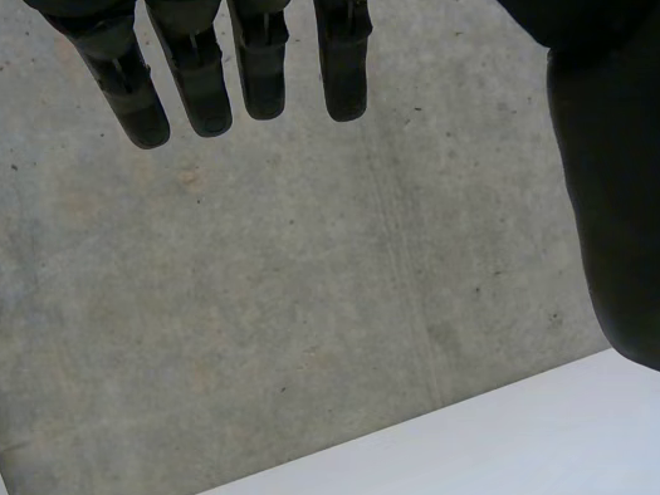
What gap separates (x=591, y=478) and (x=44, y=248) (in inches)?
27.44

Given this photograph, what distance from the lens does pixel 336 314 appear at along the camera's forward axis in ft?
2.246

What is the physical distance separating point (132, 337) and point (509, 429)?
1.654 feet

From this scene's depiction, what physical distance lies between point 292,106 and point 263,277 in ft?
0.763

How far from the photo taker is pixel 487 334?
2.353 ft

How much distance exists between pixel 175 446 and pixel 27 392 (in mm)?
196

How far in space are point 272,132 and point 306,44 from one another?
128 mm

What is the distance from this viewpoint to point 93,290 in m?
0.642

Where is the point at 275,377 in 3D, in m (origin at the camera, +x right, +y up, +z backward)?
(-0.073, -0.179, -0.673)

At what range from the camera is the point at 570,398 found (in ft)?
2.113

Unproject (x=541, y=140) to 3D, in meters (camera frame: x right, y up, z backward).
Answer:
(0.316, 0.161, -0.727)

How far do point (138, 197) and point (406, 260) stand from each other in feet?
1.202

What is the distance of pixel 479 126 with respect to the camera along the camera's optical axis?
0.713 metres

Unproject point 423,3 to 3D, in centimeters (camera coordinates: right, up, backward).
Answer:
(13.1, 34.2, -70.0)

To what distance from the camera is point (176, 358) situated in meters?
0.656

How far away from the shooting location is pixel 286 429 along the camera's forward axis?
676 millimetres

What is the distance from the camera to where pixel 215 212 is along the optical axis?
0.661m

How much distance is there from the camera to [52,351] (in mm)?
636
